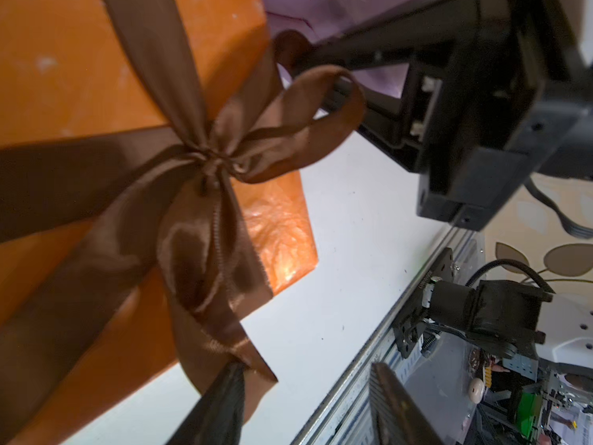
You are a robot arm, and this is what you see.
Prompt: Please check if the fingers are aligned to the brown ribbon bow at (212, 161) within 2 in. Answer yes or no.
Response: no

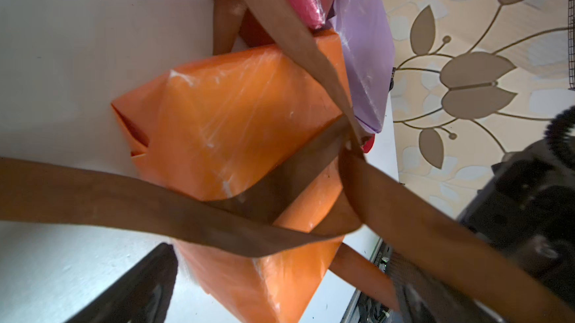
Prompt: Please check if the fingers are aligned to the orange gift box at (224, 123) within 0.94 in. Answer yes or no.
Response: no

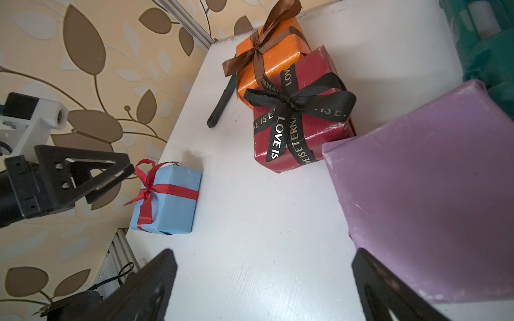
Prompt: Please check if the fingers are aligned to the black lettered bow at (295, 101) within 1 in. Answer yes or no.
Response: no

